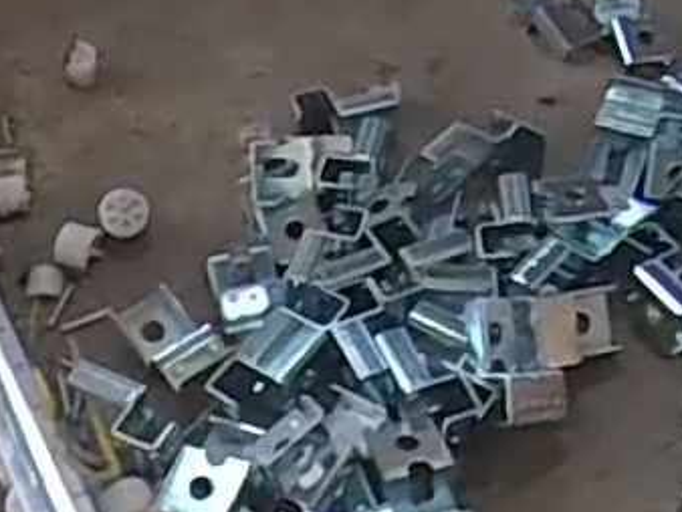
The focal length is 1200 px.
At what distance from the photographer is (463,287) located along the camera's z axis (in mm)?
813

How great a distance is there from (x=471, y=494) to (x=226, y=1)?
0.569 m

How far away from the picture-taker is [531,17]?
1.061 m

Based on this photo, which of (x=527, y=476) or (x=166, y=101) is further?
(x=166, y=101)

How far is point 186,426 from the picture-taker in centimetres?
74.5

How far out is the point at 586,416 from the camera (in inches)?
30.51

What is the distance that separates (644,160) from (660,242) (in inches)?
4.59

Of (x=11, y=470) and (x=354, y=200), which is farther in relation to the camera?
(x=354, y=200)

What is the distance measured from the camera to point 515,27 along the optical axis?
1071 mm

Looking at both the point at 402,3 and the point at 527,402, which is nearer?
the point at 527,402

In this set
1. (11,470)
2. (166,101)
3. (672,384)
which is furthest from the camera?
(166,101)

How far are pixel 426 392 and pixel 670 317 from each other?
178 millimetres

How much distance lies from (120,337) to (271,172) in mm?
175

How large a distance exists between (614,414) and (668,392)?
0.140 ft

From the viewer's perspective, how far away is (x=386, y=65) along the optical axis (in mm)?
1052

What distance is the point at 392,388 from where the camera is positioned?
77.1 cm

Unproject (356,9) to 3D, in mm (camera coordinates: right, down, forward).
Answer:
(14, -226, 1102)

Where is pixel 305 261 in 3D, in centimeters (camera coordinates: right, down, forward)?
(-2.4, 0.3, 82.5)

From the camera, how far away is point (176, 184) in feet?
3.124

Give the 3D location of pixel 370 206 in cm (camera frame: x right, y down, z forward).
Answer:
(2.1, -3.6, 87.8)

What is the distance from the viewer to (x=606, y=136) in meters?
0.925

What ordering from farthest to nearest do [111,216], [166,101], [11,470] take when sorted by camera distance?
[166,101] → [111,216] → [11,470]

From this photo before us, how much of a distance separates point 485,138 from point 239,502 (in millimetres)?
356
